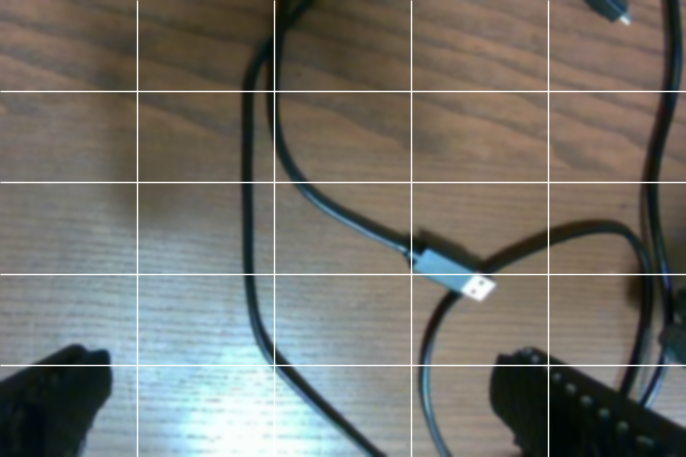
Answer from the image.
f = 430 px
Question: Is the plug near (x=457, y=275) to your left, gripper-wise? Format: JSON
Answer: {"estimate": false}

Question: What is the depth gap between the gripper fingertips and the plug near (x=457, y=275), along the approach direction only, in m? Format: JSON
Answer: {"estimate_m": 0.095}

